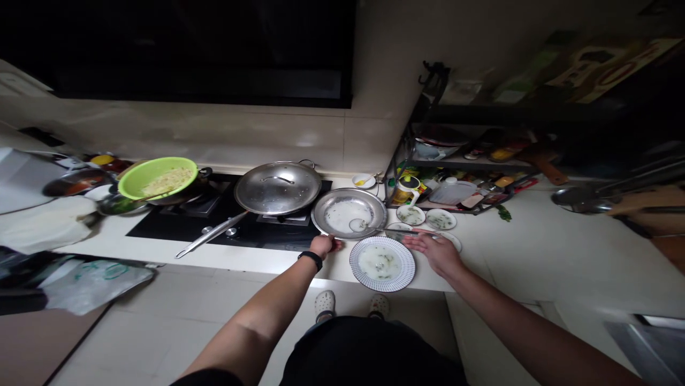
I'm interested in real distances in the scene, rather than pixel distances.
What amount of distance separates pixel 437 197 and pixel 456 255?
17.04 inches

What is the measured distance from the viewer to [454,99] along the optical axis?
0.38 m

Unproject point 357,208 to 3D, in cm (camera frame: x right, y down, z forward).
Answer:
(7.4, 9.0, 73.4)

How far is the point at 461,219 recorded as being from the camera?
0.72 metres

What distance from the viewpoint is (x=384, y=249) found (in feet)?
1.93

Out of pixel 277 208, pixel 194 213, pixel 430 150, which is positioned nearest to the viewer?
pixel 430 150

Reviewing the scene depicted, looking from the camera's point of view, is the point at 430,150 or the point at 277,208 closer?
the point at 430,150

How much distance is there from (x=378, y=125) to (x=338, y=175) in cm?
46.0

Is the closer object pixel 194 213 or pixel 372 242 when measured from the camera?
pixel 372 242

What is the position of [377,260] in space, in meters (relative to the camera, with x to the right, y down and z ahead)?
(0.123, 0.301, 0.557)

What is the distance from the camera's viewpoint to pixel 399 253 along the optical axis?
57.3 centimetres

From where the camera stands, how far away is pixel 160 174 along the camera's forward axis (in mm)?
697

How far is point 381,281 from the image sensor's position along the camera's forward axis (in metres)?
0.51

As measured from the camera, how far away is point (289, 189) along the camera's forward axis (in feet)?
2.02

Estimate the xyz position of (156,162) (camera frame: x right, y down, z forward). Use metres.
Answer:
(-0.709, -0.155, 0.632)

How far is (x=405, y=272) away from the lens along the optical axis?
51.8 centimetres

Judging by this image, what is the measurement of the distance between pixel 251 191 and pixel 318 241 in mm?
347

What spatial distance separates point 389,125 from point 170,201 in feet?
3.71

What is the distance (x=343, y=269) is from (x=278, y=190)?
447 mm

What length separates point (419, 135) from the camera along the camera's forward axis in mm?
458

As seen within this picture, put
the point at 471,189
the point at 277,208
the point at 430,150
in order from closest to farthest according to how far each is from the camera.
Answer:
the point at 430,150 < the point at 277,208 < the point at 471,189

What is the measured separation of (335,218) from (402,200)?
1.015ft
